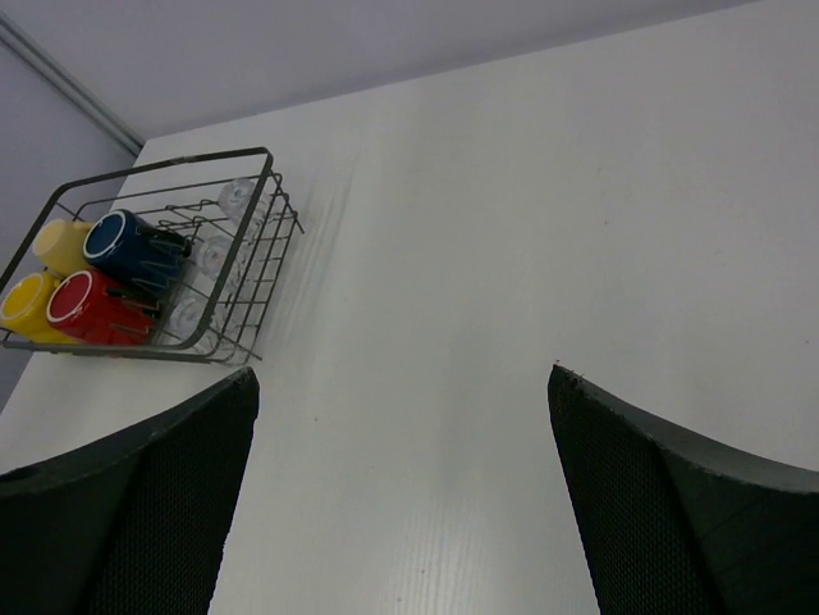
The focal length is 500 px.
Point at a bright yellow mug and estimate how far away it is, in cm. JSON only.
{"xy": [23, 306], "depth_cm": 61.3}
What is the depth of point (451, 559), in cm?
39.5
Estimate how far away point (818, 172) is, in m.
0.423
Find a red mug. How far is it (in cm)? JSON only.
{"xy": [92, 308], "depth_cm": 57.2}
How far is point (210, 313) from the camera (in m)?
0.480
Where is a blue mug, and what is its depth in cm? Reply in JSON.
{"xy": [143, 256], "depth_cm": 62.6}
